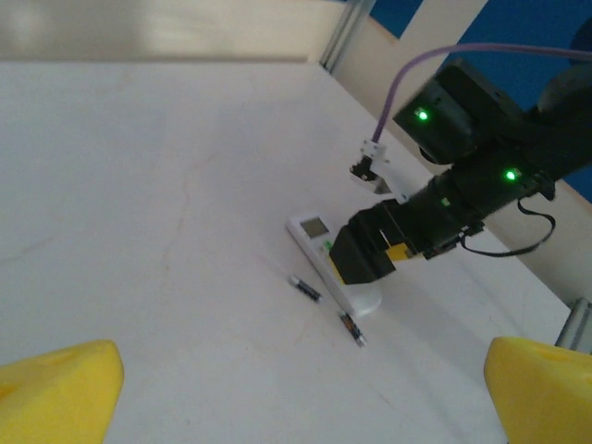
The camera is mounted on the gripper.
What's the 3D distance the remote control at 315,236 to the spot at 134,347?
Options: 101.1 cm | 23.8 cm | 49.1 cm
23.8 cm

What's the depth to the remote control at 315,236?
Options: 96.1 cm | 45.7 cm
45.7 cm

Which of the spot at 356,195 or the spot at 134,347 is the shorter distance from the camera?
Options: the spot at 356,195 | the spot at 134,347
the spot at 134,347

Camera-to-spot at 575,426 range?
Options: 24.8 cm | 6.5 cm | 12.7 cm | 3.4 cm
6.5 cm

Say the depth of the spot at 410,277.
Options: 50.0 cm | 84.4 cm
50.0 cm

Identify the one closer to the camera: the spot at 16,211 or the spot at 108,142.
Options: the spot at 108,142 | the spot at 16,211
the spot at 16,211

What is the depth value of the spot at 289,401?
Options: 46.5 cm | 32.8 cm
32.8 cm

